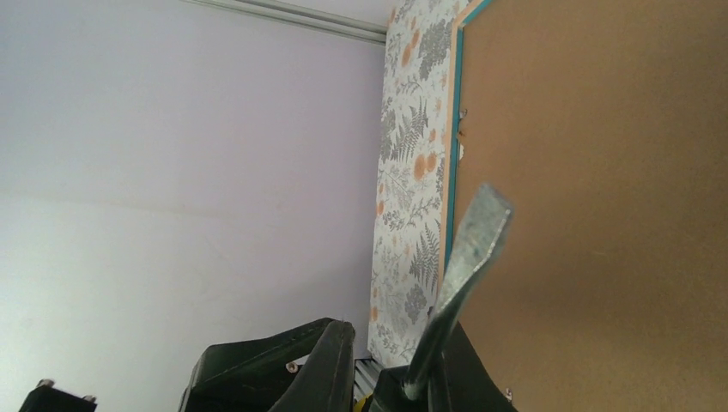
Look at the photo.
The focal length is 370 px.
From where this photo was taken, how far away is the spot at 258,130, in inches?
29.9 inches.

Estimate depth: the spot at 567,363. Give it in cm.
26.5 centimetres.

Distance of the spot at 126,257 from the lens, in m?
0.674 metres.

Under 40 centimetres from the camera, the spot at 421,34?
No.

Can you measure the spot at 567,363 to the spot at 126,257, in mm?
715 millimetres.

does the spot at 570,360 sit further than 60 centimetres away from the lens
No.

